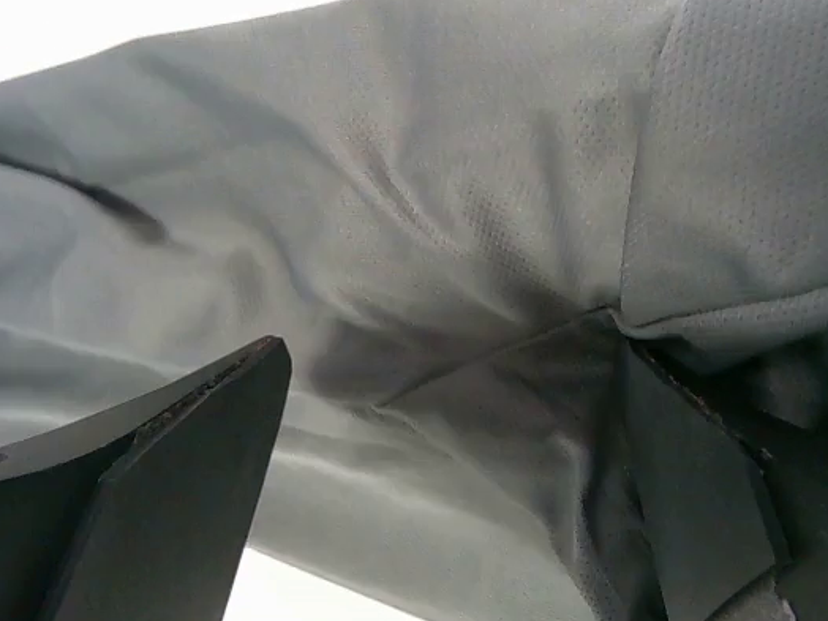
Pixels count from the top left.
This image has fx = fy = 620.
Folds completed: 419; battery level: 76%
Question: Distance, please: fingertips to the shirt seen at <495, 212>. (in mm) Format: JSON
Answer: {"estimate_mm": 37}

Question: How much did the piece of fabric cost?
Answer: The price of the fabric cannot be determined from the photo.

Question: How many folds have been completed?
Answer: 419 folds

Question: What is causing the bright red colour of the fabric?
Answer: The fabric is grey, not red.

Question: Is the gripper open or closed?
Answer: The gripper is open, with a wide gap between its two fingers.

